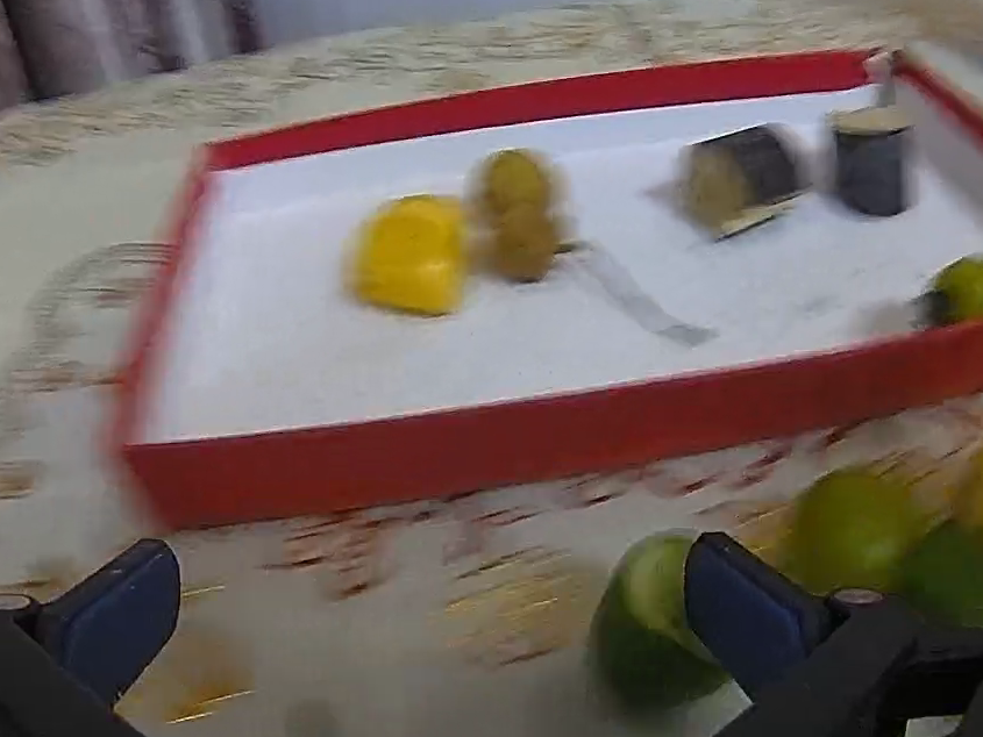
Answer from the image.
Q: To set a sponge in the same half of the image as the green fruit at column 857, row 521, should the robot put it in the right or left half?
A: right
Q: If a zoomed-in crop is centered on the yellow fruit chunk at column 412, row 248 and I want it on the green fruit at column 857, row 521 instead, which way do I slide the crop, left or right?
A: right
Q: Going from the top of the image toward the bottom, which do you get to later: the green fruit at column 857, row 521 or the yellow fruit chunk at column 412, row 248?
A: the green fruit
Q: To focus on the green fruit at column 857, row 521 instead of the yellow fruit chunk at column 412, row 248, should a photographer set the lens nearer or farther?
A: nearer
